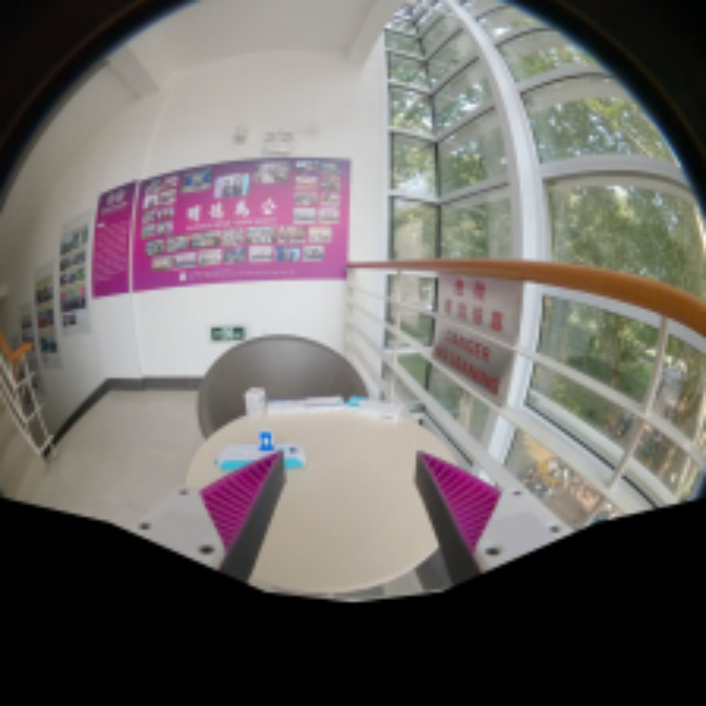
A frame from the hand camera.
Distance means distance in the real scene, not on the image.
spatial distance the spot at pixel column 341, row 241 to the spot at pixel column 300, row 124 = 1.31 meters
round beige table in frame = 1
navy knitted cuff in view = 0
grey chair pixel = column 278, row 379
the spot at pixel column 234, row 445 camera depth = 0.55 meters
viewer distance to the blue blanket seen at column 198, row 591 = Not visible
